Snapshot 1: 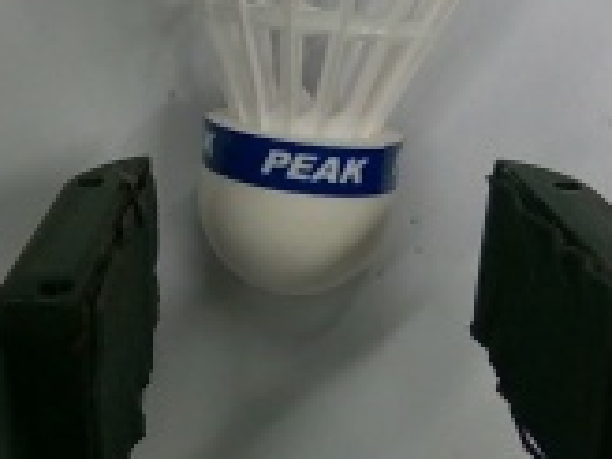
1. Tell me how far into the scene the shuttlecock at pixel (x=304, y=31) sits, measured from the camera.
The depth is 3.6 in.
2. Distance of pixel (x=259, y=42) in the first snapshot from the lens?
3.6 in, roughly.
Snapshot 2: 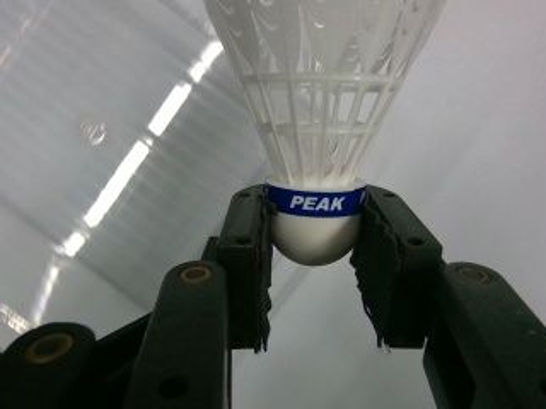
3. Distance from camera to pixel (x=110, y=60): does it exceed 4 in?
Yes
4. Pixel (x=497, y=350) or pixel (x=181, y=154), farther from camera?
Pixel (x=181, y=154) is the more distant one.
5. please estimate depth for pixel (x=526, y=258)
Maybe 9.3 in.
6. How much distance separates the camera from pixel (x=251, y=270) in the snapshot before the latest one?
It's roughly 4.1 in from the lens.
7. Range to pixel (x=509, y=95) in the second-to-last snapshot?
Roughly 4.9 in from the viewpoint.
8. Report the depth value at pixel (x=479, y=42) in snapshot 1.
Estimated at 4.8 in.
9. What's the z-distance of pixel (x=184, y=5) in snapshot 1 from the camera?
Depth: 4.6 in.
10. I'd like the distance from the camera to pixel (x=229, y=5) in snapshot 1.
That's 3.5 in.
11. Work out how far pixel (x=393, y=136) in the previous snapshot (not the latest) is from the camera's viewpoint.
4.0 in.
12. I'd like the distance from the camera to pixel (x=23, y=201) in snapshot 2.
Roughly 9.5 in from the viewpoint.
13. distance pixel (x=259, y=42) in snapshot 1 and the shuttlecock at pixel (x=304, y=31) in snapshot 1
I get 0.2 in.
